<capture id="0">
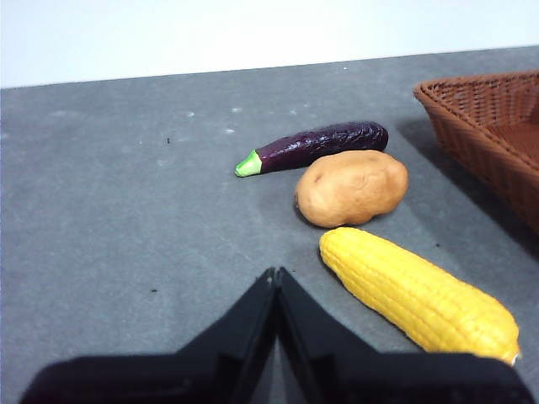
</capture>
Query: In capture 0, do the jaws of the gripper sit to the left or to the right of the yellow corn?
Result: Left.
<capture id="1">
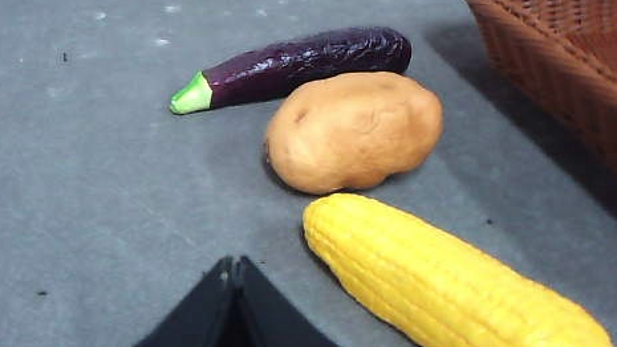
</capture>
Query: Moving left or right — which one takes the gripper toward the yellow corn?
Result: Right.
